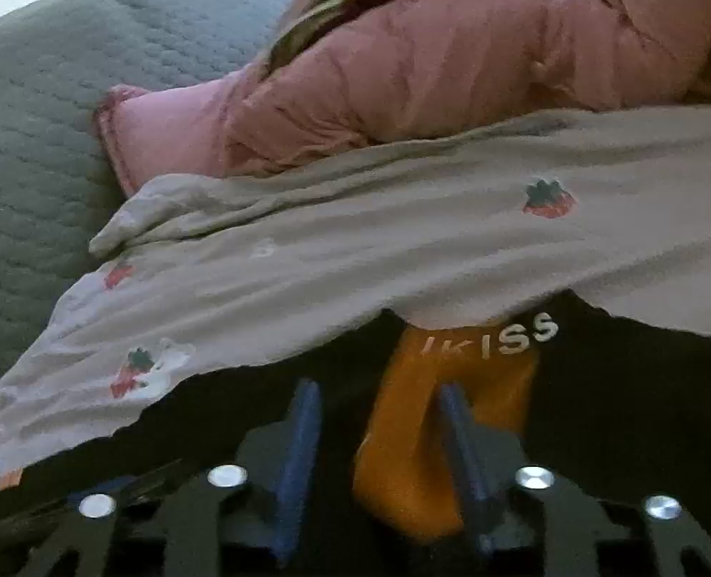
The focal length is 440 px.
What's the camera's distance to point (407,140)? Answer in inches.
Somewhere near 19.6 in.
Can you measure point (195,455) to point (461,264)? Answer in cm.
I get 25.1 cm.
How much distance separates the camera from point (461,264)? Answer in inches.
I'd say 13.6 in.
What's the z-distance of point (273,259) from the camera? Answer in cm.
The camera is 47.6 cm from point (273,259).
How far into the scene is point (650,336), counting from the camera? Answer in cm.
Maybe 22.6 cm.
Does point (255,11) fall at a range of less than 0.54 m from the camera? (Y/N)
N
